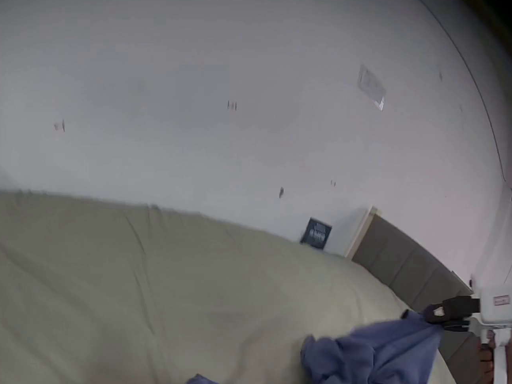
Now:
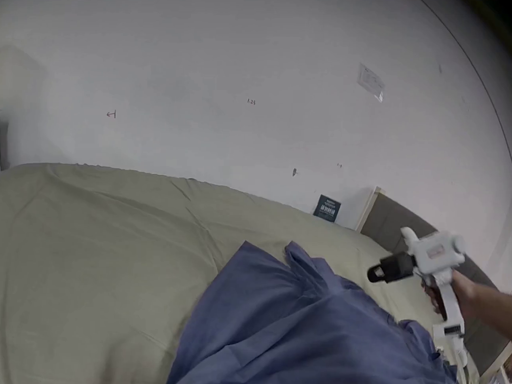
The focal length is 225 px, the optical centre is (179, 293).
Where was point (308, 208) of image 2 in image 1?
[295, 234]
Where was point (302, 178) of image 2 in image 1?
[290, 199]
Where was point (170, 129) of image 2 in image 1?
[130, 144]
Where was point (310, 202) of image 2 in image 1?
[297, 227]
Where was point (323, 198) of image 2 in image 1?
[312, 221]
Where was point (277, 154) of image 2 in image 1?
[261, 172]
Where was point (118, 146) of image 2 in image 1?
[68, 166]
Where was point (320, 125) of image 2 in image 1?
[313, 137]
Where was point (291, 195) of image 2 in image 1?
[274, 219]
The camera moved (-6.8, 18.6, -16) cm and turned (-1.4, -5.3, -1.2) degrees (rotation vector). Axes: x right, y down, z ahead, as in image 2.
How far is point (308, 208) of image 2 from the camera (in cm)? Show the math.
Match in image 1: (295, 234)
Lens distortion: too large to triangulate
Depth by eye ≈ 113.0 cm
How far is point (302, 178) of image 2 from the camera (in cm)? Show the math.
Match in image 1: (290, 199)
Lens distortion: too large to triangulate
Depth by eye ≈ 102.3 cm
